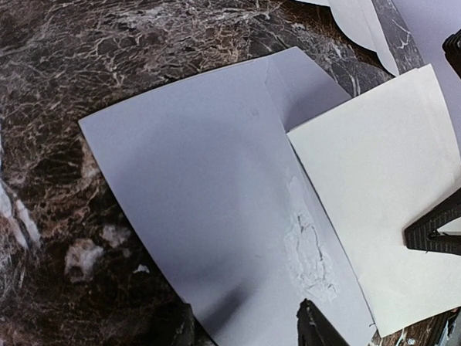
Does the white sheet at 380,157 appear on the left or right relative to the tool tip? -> right
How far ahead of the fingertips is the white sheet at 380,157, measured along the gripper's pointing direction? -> 2.3 inches
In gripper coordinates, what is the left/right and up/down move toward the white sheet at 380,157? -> right by 2.8 inches and up by 1.7 inches
